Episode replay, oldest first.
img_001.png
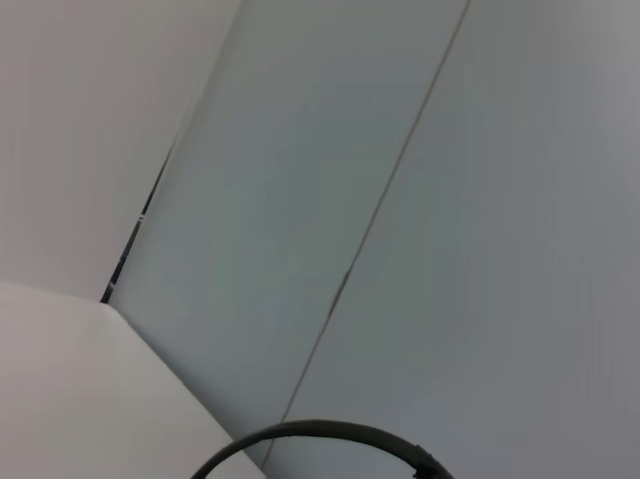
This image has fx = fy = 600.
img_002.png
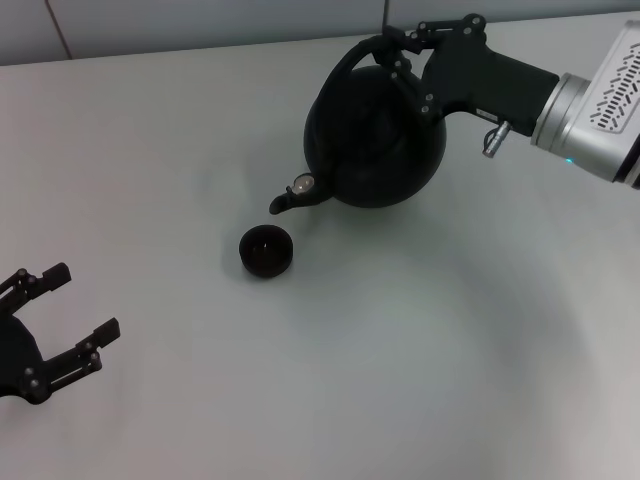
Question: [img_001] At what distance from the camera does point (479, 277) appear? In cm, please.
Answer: 48.2

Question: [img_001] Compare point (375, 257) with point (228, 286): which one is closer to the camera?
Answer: point (375, 257)

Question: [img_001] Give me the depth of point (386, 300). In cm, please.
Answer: 54.0

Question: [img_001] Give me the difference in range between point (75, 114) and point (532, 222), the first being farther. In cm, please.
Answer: 27.3

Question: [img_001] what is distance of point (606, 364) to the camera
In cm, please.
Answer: 40.1

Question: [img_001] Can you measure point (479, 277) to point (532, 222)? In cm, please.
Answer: 5.9

